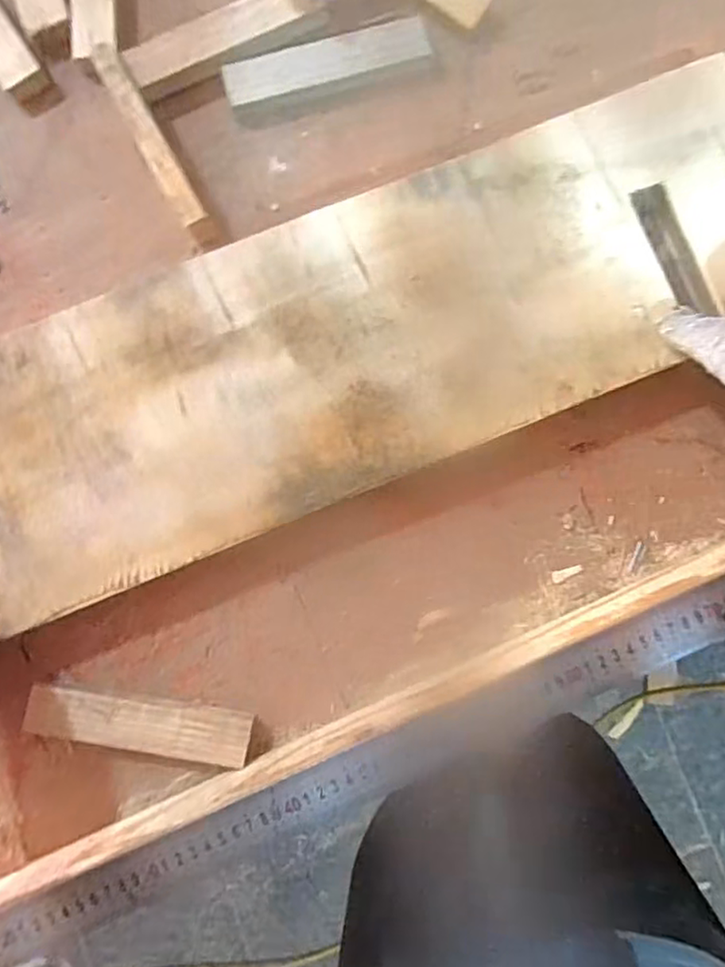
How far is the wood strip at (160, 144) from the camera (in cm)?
46.8
